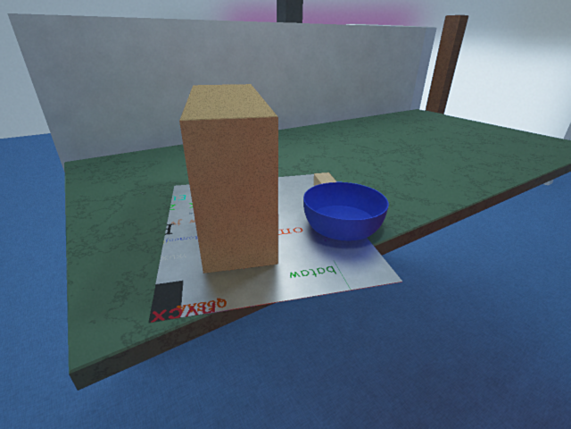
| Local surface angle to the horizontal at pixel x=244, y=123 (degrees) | 90 degrees |
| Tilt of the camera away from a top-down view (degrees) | 61 degrees |
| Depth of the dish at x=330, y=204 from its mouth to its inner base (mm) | 40mm |
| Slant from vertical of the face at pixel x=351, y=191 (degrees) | 7 degrees |
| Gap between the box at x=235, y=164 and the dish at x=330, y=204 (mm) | 57mm |
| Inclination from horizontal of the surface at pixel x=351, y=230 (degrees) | 80 degrees |
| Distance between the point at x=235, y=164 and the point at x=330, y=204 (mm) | 259mm |
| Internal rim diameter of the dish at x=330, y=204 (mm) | 128mm |
